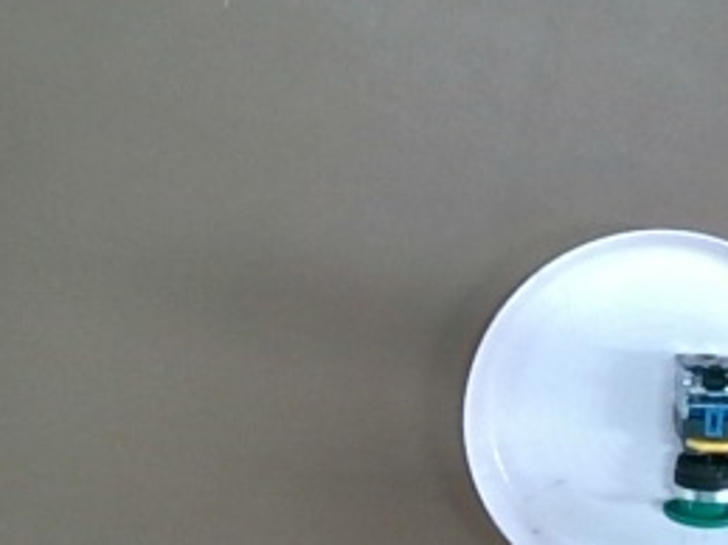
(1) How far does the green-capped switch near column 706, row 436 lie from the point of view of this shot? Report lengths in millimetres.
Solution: 484mm
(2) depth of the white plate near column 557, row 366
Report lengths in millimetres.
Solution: 524mm
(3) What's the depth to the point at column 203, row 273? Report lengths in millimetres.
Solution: 551mm
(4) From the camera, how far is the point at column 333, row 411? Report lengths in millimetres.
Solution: 549mm
